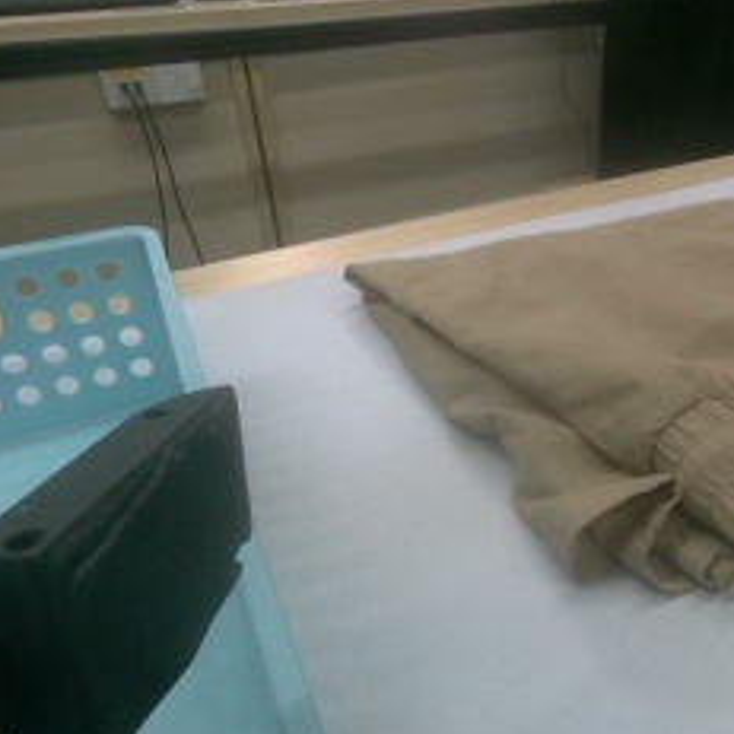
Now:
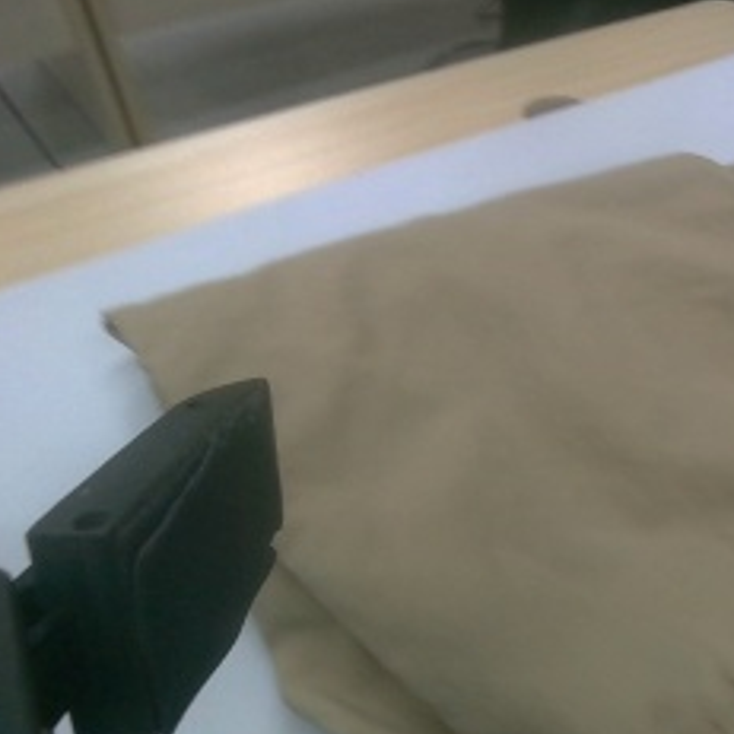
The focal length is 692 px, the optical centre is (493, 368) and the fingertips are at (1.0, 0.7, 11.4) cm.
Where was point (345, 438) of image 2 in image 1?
[490, 309]
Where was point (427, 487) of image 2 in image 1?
[541, 326]
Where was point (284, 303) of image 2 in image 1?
[451, 265]
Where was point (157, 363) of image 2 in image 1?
[376, 283]
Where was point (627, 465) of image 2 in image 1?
[672, 327]
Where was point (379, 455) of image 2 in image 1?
[512, 316]
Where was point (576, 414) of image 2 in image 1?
[639, 308]
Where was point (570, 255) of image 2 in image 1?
[637, 243]
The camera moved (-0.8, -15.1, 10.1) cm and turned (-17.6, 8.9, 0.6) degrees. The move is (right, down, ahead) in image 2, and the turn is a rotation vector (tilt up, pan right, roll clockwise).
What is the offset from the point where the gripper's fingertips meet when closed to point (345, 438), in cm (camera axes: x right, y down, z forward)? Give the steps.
Same point in image 1: (490, 309)
Lens distortion: small
With the camera's turn undone = (490, 309) rotated by (17.6, -8.9, -0.6) degrees = (374, 79)
Parallax in y = 79 − 438 = -359 px
Pixels from centre = 79 − 368 = -289 px
Depth = (focal length × move down − pixels from centre × move ahead) ÷ parallax = (692 × (-15.1) − (-289) × 10.1) ÷ (-359) = (-10449.2 − (-2918.9)) ÷ (-359) = -7530.3 ÷ (-359) = 21.0 cm
Right of the camera = (x − centre x) × depth ÷ focal length = (345 − 493) × 21.0 ÷ 692 = -4.5 cm
Down from the camera = (y − centre y) × depth ÷ focal length = (438 − 368) × 21.0 ÷ 692 = 2.1 cm
From the fingertips = (right, down, depth) − fingertips = (-4.5, 2.1, 21.0) − (1.0, 0.7, 11.4) = (-5.5, 1.4, 9.6) cm
If I closed now, would that point be between the fingertips? no
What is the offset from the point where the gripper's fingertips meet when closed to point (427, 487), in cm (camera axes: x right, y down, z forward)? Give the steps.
Same point in image 1: (541, 326)
Lens distortion: small
With the camera's turn undone = (541, 326) rotated by (17.6, -8.9, -0.6) degrees = (430, 101)
Parallax in y = 101 − 487 = -386 px
Pixels from centre = 101 − 368 = -267 px
Depth = (focal length × move down − pixels from centre × move ahead) ÷ parallax = (692 × (-15.1) − (-267) × 10.1) ÷ (-386) = (-10449.2 − (-2696.7)) ÷ (-386) = -7752.5 ÷ (-386) = 20.1 cm
Right of the camera = (x − centre x) × depth ÷ focal length = (427 − 493) × 20.1 ÷ 692 = -1.9 cm
Down from the camera = (y − centre y) × depth ÷ focal length = (487 − 368) × 20.1 ÷ 692 = 3.5 cm
From the fingertips = (right, down, depth) − fingertips = (-1.9, 3.5, 20.1) − (1.0, 0.7, 11.4) = (-2.9, 2.8, 8.7) cm
If I closed now, would that point be between the fingertips? no
